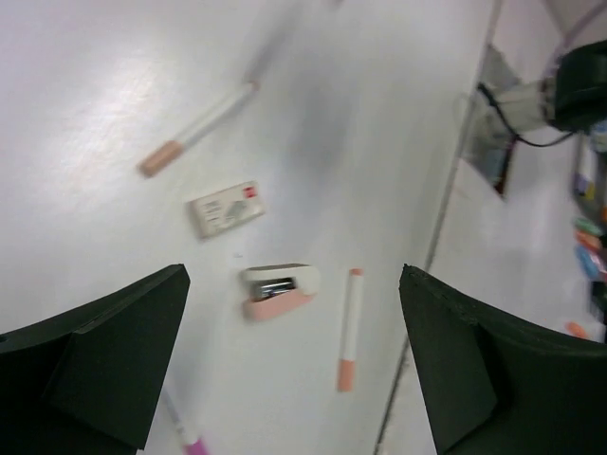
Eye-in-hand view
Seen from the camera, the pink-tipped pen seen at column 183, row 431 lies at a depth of 28 cm.
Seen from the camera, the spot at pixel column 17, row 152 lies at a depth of 23 cm.
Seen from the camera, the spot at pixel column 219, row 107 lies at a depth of 31 cm.
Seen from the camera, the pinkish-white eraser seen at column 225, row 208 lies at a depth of 29 cm.
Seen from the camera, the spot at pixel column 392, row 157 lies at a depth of 43 cm.
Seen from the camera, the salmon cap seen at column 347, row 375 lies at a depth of 38 cm.
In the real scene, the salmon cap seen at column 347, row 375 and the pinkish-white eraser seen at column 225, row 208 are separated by 21 cm, point to point.
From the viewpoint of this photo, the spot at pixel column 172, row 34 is 29 cm away.
